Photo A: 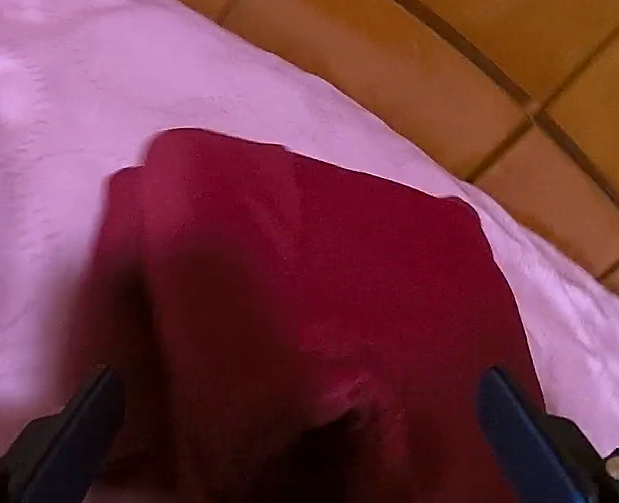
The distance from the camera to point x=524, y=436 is 3 in.
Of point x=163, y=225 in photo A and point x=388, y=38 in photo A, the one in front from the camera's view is point x=163, y=225 in photo A.
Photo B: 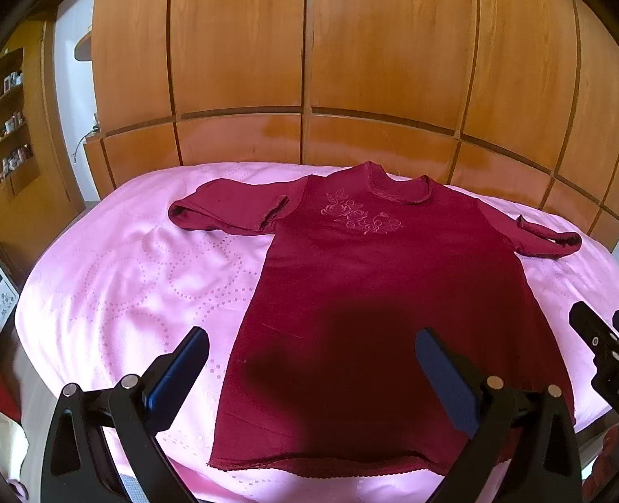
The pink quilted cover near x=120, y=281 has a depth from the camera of 12 in.
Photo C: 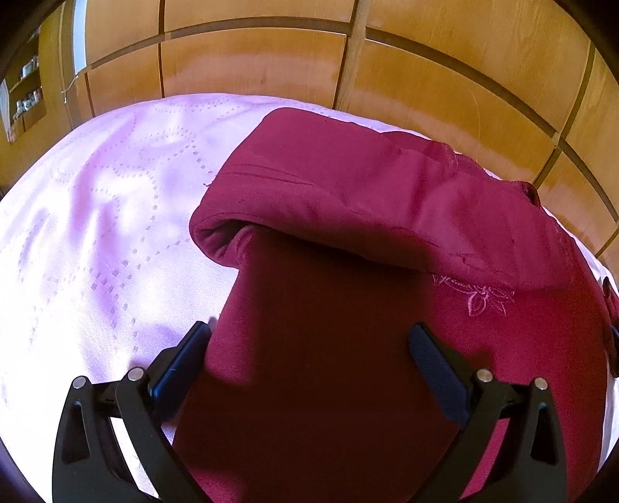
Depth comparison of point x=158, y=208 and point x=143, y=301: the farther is point x=158, y=208.
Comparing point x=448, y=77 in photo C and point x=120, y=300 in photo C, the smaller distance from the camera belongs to point x=120, y=300 in photo C.
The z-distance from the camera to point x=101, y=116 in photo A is 11 in.
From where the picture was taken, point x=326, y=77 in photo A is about 23 in away.
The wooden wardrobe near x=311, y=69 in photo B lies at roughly 19 in from the camera.
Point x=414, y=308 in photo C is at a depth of 5 in.
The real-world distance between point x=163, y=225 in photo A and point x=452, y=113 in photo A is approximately 20 in.
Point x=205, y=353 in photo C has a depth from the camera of 4 in.
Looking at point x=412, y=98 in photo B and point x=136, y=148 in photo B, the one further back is point x=136, y=148 in photo B.
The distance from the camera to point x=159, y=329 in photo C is 4 in.
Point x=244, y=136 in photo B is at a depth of 24 in.
